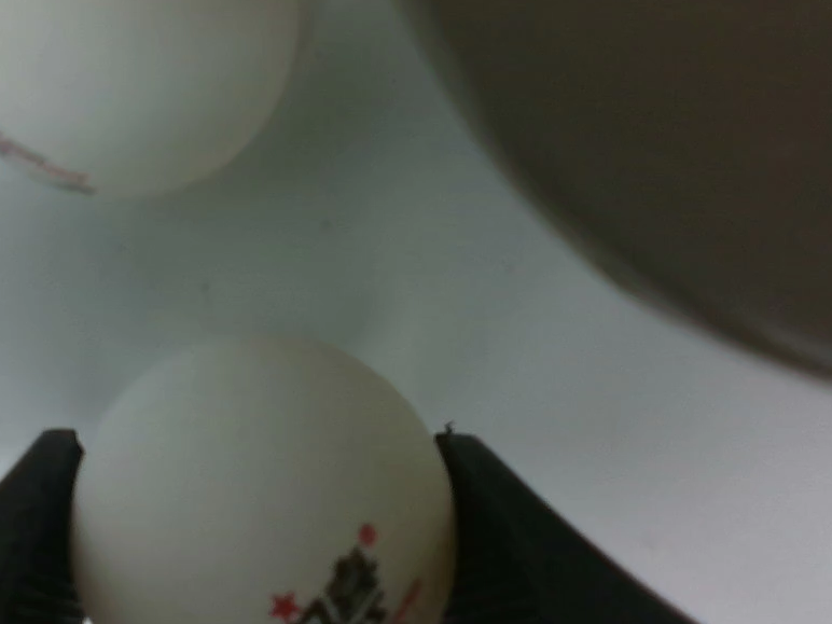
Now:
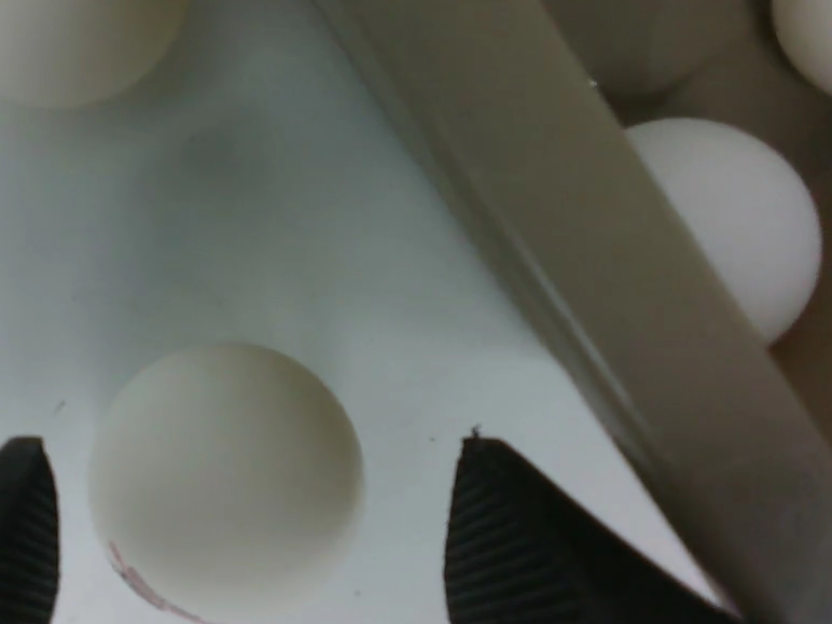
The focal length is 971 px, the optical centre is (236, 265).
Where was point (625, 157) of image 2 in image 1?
moved
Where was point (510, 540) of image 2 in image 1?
on the gripper
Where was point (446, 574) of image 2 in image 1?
on the gripper
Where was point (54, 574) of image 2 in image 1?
on the gripper
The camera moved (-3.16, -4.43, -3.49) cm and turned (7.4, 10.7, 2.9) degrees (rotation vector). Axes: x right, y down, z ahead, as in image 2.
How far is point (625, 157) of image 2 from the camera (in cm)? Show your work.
In image 1: it moved, so can't triangulate
Depth by eye ≈ 6.9 cm
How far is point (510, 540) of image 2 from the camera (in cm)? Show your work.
In image 1: it moves with the camera, so can't triangulate
Depth by eye ≈ 9.5 cm
